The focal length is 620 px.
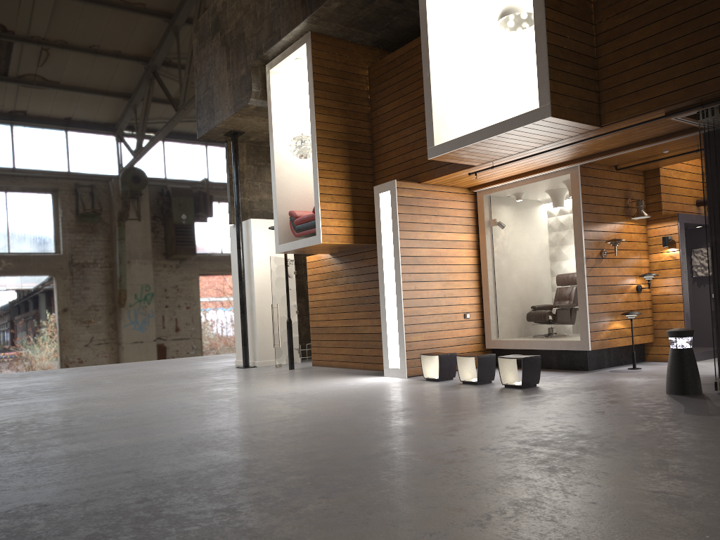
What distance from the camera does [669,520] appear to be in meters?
2.92

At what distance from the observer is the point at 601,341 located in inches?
360

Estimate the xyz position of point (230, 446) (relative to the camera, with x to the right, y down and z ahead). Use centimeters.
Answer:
(-108, 121, 519)

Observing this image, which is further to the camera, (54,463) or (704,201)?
(704,201)

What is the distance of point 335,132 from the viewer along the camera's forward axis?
413 inches

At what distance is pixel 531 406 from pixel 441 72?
469 centimetres

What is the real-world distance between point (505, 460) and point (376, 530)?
4.92ft

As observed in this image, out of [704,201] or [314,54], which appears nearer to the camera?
[704,201]

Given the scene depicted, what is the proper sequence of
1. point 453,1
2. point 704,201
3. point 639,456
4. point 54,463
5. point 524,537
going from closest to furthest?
point 524,537 < point 639,456 < point 54,463 < point 704,201 < point 453,1

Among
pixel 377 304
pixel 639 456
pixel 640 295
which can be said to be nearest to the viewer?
pixel 639 456

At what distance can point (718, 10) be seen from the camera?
6213 millimetres

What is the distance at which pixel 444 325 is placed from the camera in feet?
33.2

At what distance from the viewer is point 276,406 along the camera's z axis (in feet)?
24.2

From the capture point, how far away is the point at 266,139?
14093 mm

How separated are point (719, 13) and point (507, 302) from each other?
550 centimetres

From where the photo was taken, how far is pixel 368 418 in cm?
620

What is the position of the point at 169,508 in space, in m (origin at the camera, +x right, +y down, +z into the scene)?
(-1.09, 1.18, 3.55)

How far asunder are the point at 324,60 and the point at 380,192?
250 cm

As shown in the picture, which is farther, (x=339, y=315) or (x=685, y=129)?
(x=339, y=315)

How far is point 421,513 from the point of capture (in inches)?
127

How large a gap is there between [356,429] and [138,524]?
261 cm

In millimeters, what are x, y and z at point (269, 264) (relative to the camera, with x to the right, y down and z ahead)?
(-1983, -799, 13670)

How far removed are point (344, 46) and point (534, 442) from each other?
8240 mm
